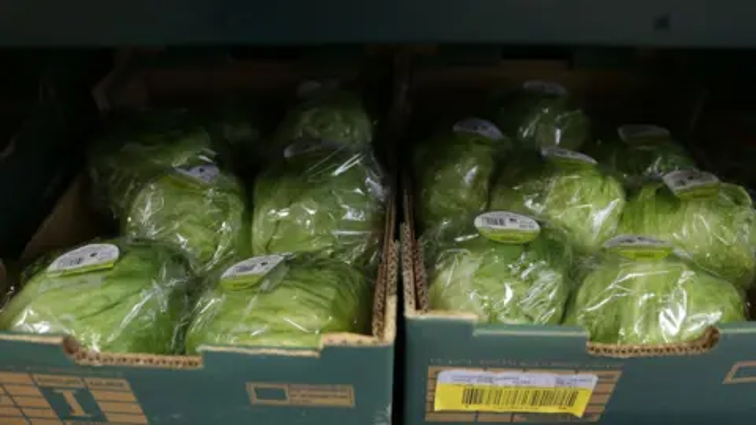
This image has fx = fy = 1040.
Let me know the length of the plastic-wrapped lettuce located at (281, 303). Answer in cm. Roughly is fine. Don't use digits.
Sixteen centimetres
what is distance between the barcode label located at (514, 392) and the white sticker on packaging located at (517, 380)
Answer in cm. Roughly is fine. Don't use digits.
Two centimetres
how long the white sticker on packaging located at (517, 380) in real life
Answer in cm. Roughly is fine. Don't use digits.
Fourteen centimetres
